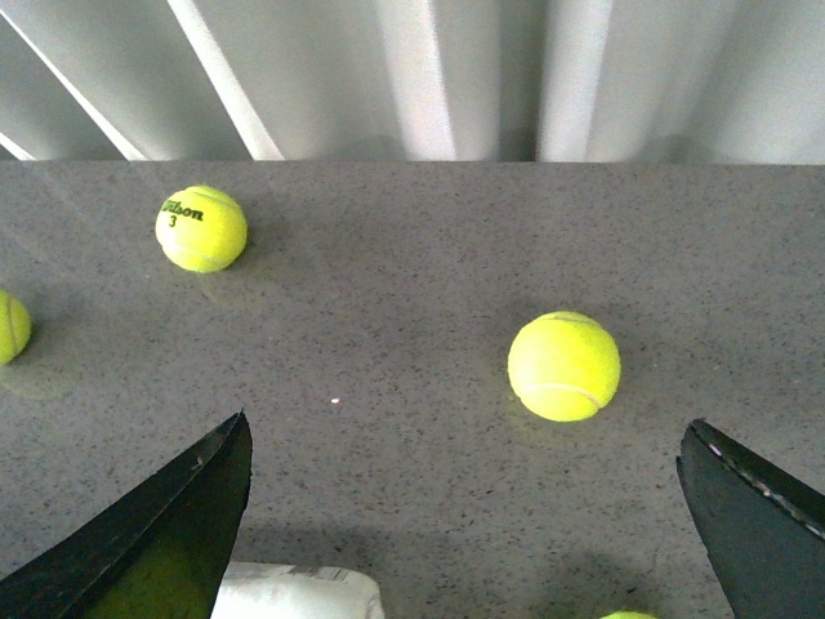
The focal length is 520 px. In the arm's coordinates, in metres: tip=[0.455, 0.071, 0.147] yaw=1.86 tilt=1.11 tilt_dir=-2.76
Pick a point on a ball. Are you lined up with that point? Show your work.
Ball: pixel (562, 361)
Spot straight below the gripper: (495, 576)
Offset right in the image ≈ 0.049 m
Offset up in the image ≈ 0.105 m
Image right, in the arm's axes = (cos(yaw), sin(yaw)) = (cos(1.86), sin(1.86)) = (-0.285, 0.958)
Image up, in the arm's axes = (-sin(yaw), cos(yaw)) = (-0.958, -0.285)
Move = offset right × image right + offset up × image up = 0.049 × (-0.285, 0.958) + 0.105 × (-0.958, -0.285) = (-0.115, 0.017) m
New position = tip + move = (0.455, 0.071) + (-0.115, 0.017) = (0.340, 0.088) m
Length of the move = √((-0.115)² + 0.017²) = 0.116 m
Lined up (within 0.02 m)? 0.116 ≥ 0.02, so no
